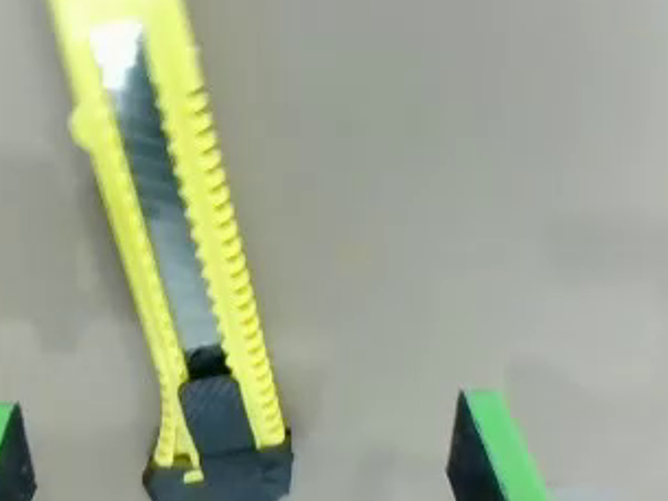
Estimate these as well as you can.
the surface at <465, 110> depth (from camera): 6 inches
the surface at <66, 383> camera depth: 7 inches
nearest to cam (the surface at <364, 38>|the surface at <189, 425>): the surface at <364, 38>
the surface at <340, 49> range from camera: 6 inches
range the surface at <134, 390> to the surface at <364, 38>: 4 inches
